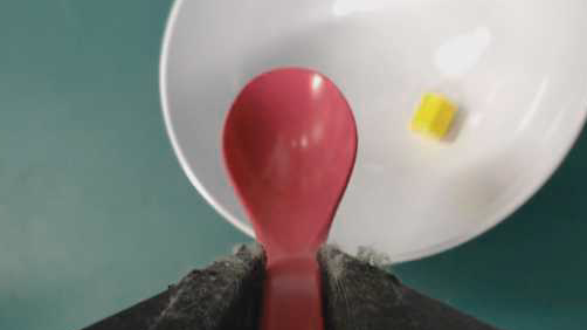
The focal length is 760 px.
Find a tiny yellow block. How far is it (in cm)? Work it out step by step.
Position in the image: (434, 112)
Edges: (426, 133), (442, 96)
Span in the image = sqrt((442 - 426)^2 + (133 - 96)^2) = 40 px
True span ≈ 1.6 cm
Depth = focal length * true span / span in the image = 760 * 1.6 / 40 = 30.4 cm
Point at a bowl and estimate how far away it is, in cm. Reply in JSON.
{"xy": [487, 25], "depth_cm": 30.2}
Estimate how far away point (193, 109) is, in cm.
28.6
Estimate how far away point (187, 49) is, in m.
0.29
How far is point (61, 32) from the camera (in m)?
0.39
